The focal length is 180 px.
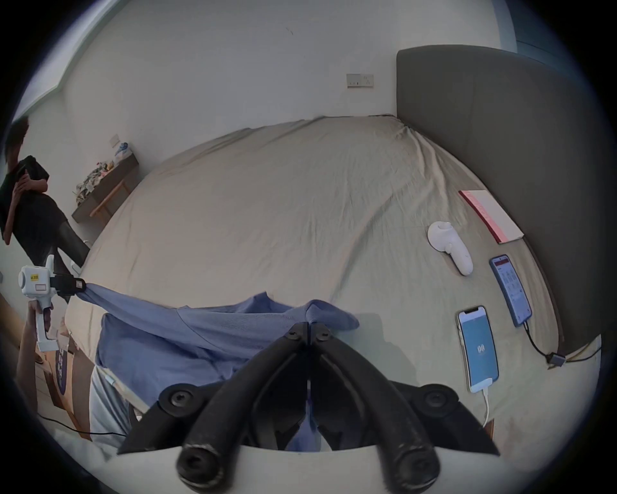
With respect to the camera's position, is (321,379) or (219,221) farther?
(219,221)

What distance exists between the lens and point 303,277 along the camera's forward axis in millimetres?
327

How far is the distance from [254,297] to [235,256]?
0.399 feet

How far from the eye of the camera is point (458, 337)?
20.9 cm

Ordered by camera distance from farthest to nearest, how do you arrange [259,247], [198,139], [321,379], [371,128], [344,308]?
[198,139] > [371,128] > [259,247] > [344,308] > [321,379]

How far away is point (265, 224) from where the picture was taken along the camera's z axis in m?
0.428

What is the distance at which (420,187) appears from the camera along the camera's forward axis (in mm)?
449

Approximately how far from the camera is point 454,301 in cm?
24.8

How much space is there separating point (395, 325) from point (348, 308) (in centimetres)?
8.2

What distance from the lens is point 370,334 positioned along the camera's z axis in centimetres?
24.8

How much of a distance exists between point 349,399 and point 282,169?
645 mm

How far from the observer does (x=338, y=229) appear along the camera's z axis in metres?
0.387

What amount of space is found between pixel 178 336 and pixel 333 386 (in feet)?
0.958

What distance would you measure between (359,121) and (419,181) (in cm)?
72.0

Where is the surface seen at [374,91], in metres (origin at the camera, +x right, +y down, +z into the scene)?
(0.446, -1.046, 0.882)

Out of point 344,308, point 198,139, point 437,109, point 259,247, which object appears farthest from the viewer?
point 198,139

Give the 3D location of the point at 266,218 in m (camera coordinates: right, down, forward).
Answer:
(-0.103, -0.072, 0.441)

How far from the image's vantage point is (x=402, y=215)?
390mm

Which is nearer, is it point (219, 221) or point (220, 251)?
point (220, 251)

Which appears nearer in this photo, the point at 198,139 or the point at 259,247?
the point at 259,247

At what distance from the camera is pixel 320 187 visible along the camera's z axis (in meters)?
0.490

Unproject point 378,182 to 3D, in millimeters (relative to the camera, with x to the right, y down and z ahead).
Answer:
(202, -186, 481)

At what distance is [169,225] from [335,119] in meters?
1.095
